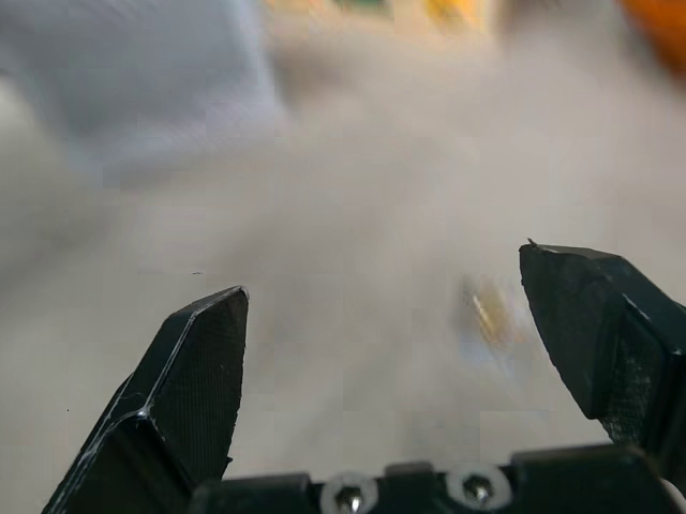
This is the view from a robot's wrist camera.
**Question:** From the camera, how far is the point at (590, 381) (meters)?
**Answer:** 0.07m

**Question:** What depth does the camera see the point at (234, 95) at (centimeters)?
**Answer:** 30cm

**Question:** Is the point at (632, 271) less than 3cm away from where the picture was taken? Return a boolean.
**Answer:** false

